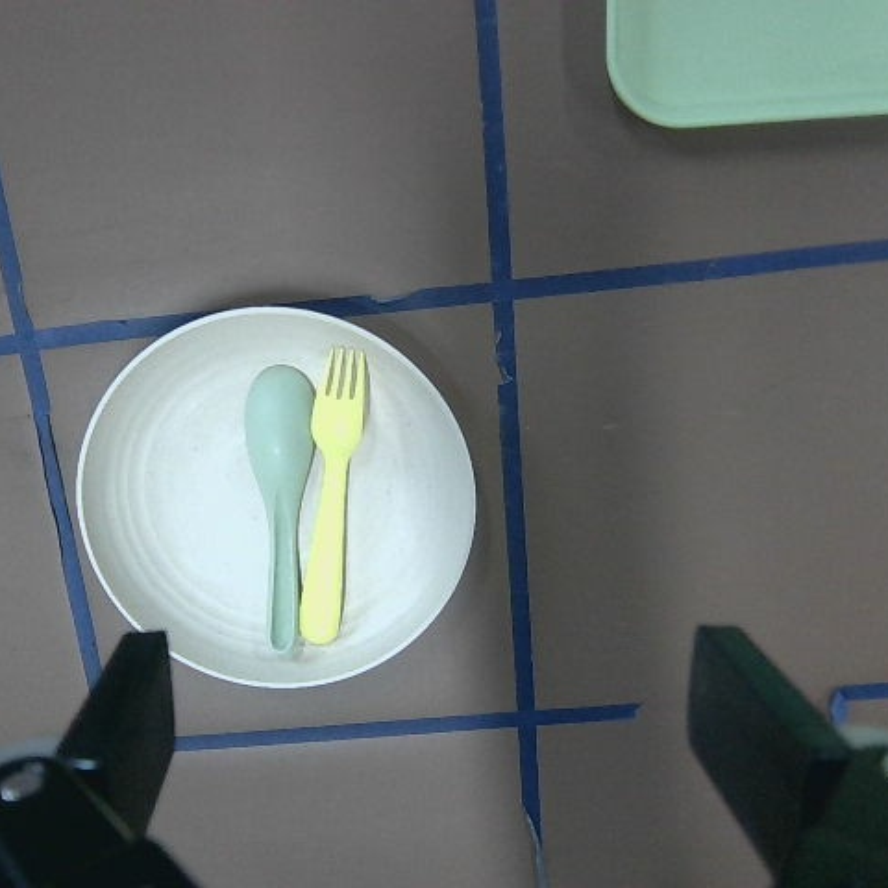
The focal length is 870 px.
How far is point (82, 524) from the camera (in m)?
0.43
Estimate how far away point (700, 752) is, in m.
0.14
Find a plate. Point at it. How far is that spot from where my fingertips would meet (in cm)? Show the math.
Where the fingertips would meet: pixel (428, 651), depth ≈ 15.9 cm
Plate: pixel (169, 500), depth ≈ 45.8 cm
Ahead = object depth - fingertip depth = 45.8 - 15.9 = 29.9 cm
Right of the fingertips ≈ -11.6 cm
Down from the fingertips ≈ -0.7 cm
Total distance = √(ahead² + right² + down²) = √(29.9² + (-11.6)² + (-0.7)²) = 32.1 cm
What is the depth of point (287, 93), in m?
0.40
